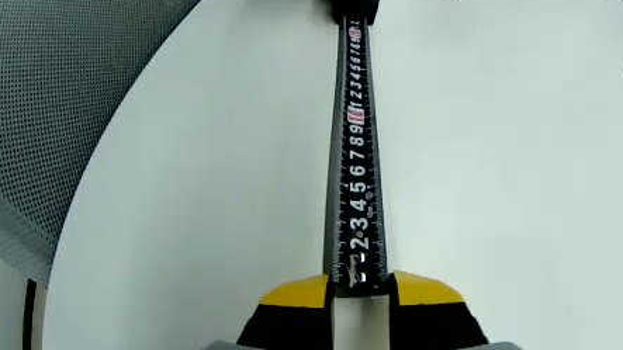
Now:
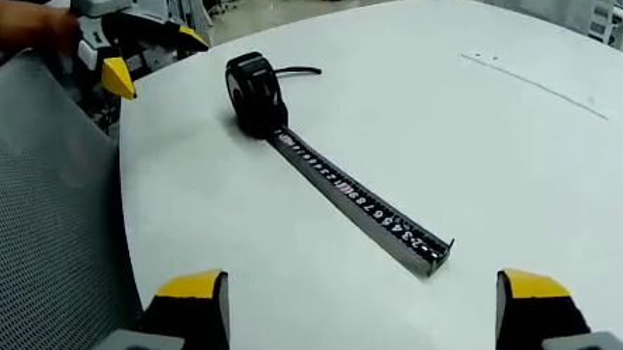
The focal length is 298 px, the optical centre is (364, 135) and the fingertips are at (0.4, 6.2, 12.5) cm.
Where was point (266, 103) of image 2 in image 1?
out of view
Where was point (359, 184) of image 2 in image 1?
[374, 122]
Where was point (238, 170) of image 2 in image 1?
[286, 43]
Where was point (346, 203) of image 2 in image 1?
[339, 133]
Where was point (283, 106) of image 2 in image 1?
out of view
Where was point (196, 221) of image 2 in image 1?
[207, 71]
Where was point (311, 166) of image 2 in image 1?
[348, 71]
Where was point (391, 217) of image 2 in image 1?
[367, 185]
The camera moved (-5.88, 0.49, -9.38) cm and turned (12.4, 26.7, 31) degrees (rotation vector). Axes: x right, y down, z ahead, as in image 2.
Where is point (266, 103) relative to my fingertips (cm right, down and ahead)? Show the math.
Match in image 1: out of view, so can't triangulate
Depth ≈ 31.3 cm
Right of the camera ≈ -10.8 cm
Down from the camera ≈ -3.5 cm
From the fingertips = (right, down, depth) - fingertips = (-10.8, -3.5, 31.3) - (0.4, 6.2, 12.5) = (-11.2, -9.7, 18.8) cm
If I closed now, would that point be between the fingertips? no
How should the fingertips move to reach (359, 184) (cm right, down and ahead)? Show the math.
Match in image 1: (374, 122)
Lens distortion: small
Corrected for the turn = (374, 122) rotated by (-12.4, -26.7, -31) degrees = (242, 224)
Parallax in x = 242 - 359 = -117 px
Pixels from centre = 242 - 364 = -122 px
Depth = (focal length · move right - pixels from centre · move ahead) / parallax = (298 · (-5.88) - (-122) · (-9.38)) / (-117) = (-1752.24 - 1144.36) / (-117) = -2896.6 / (-117) = 24.8 cm
Right of the camera = (x - centre x) · depth / focal length = (359 - 364) · 24.8 / 298 = -0.4 cm
Down from the camera = (y - centre y) · depth / focal length = (184 - 135) · 24.8 / 298 = 4.1 cm
From the fingertips = (right, down, depth) - fingertips = (-0.4, 4.1, 24.8) - (0.4, 6.2, 12.5) = (-0.8, -2.1, 12.3) cm
If I closed now, would that point be between the fingertips? no
